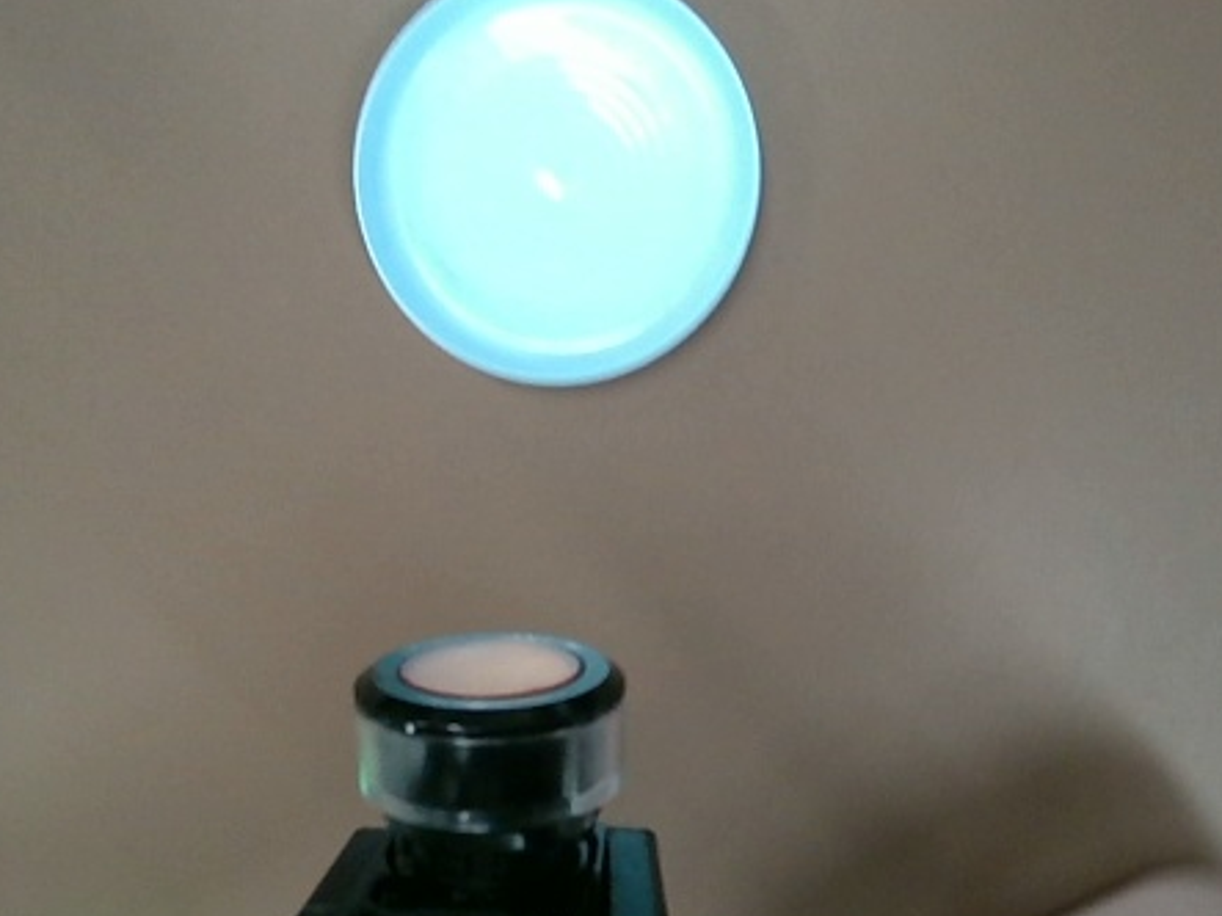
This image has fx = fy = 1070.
Tell me the distance from the camera to the blue plate. Use m.
=> Its depth is about 0.501 metres.
distance from camera to the switch? Use m.
=> Roughly 0.129 metres.
open gripper how much for the switch? Use m.
=> Something like 0.033 metres.
